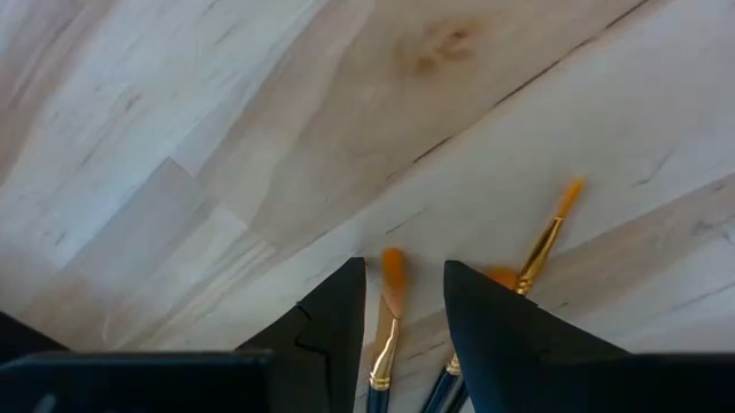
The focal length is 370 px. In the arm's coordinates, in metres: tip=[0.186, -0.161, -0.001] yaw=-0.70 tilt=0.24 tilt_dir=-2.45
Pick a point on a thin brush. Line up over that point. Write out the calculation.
Thin brush: pixel (389, 301)
Where the gripper would land: (405, 274)
Offset right in the image ≈ -0.005 m
Offset up in the image ≈ -0.012 m
Image right, in the arm's axes = (cos(yaw), sin(yaw)) = (cos(-0.70), sin(-0.70)) = (0.765, -0.644)
Image up, in the arm's axes = (-sin(yaw), cos(yaw)) = (0.644, 0.765)
Move = offset right × image right + offset up × image up = -0.005 × (0.765, -0.644) + (-0.012) × (0.644, 0.765) = (-0.012, -0.006) m
New position = tip + move = (0.186, -0.161) + (-0.012, -0.006) = (0.174, -0.167) m
Length of the move = √((-0.012)² + (-0.006)²) = 0.013 m
Lined up already (within 0.02 m)? 0.013 < 0.02, so yes
